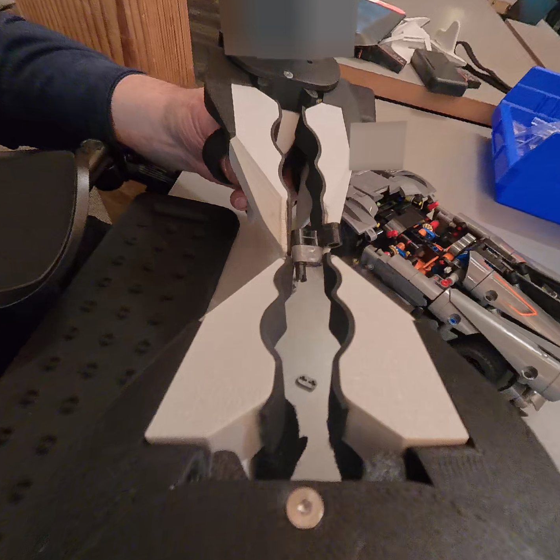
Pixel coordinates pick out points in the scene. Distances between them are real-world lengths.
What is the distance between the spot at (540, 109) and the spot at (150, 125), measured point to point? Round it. Just about 56 cm.
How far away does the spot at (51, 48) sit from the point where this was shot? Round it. About 28 cm from the camera.
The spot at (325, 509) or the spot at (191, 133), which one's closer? The spot at (325, 509) is in front.
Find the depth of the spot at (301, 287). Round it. It's about 29 cm away.
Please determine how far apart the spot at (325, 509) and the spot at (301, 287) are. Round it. Roughly 24 cm.
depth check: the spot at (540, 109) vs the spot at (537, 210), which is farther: The spot at (540, 109) is the farther one.
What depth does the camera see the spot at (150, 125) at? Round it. Approximately 27 cm.
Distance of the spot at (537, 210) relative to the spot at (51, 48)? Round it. I get 54 cm.
